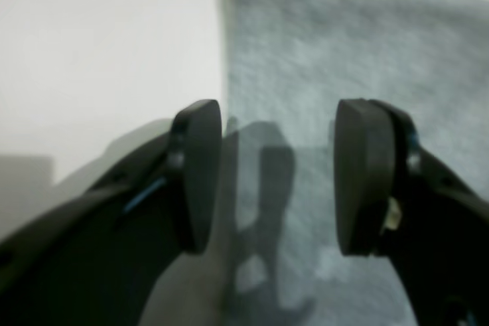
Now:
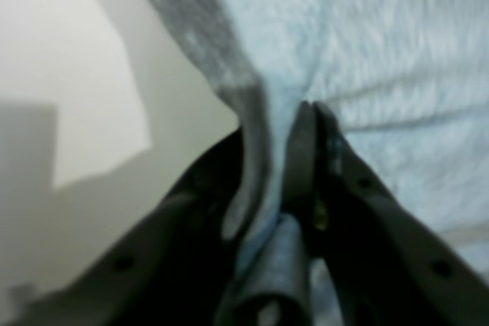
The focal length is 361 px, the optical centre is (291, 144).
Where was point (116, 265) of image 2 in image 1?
on the gripper
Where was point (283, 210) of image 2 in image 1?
moved
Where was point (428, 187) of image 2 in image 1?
out of view
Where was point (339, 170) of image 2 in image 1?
on the gripper
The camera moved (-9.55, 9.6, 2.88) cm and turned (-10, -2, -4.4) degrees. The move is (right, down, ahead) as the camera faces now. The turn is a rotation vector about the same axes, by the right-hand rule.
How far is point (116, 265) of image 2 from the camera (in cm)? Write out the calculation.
Same point in image 1: it moves with the camera, so can't triangulate
Depth by eye ~ 6.1 cm
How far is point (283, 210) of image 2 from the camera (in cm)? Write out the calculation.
Same point in image 1: it moved, so can't triangulate
Depth by eye ~ 9.7 cm
